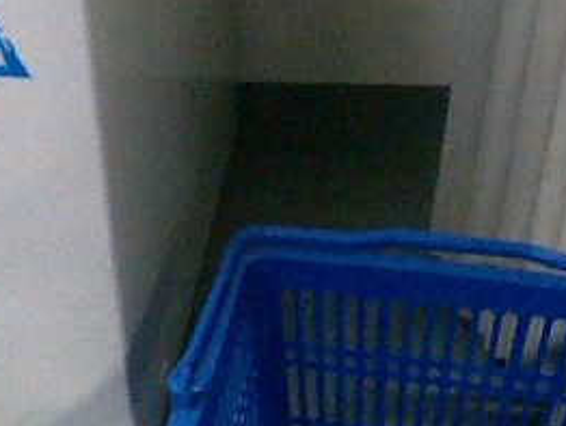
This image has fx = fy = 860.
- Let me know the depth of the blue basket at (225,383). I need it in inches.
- I'd say 22.0 in.
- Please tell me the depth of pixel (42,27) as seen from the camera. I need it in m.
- Approximately 0.448 m.
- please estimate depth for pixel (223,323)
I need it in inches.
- Maybe 21.7 in.
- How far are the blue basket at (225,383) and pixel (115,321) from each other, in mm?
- About 87 mm apart.
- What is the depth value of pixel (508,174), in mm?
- Pixel (508,174) sits about 801 mm away.
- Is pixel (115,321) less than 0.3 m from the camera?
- nope
